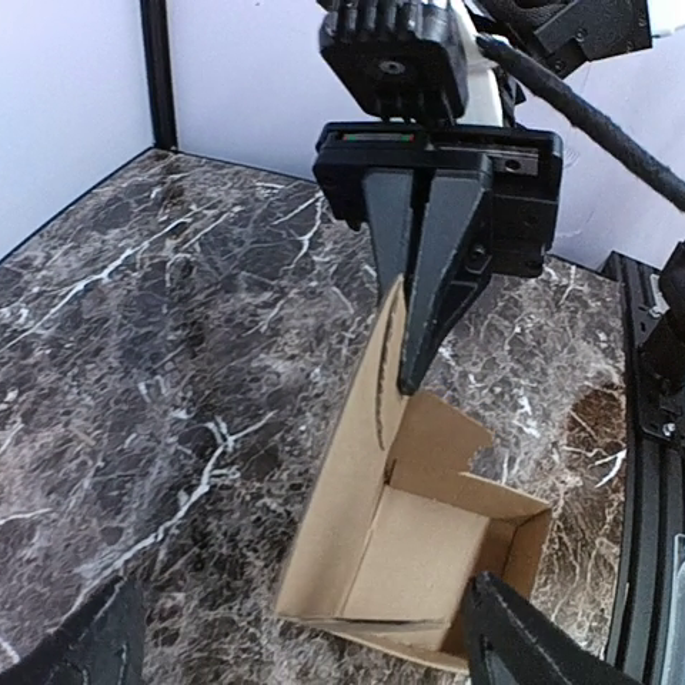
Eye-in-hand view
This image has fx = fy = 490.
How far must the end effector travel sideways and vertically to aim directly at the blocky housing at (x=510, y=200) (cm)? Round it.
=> 8 cm to the right, 7 cm up
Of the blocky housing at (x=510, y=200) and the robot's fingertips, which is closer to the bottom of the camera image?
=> The robot's fingertips
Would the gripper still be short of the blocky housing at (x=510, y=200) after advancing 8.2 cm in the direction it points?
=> Yes
